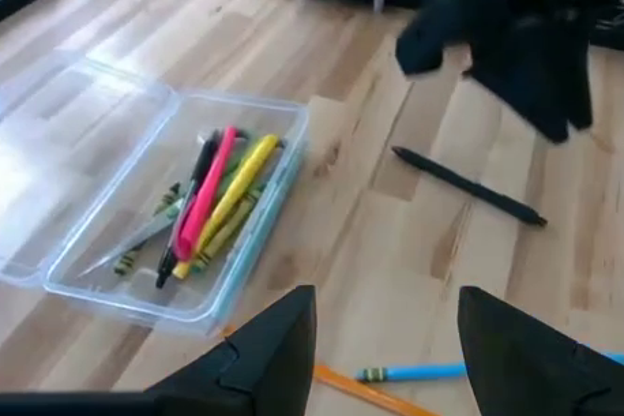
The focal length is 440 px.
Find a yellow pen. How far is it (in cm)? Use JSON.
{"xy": [270, 141], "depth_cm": 37.8}
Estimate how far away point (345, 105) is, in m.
0.438
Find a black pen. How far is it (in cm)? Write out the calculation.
Position in the image: (500, 201)
Edges: (394, 147), (545, 224)
Size in the image = √((545 - 394)² + (224 - 147)²) = 169 px
Actual size ≈ 14.3 cm
Distance from the camera = focal length × actual size / size in the image = 440 × 14.3 / 169 = 37.2 cm
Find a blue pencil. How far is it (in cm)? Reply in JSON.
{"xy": [433, 371], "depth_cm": 27.8}
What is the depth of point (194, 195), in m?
0.344
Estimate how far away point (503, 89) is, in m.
0.290
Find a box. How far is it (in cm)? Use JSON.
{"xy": [48, 167], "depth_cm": 38.5}
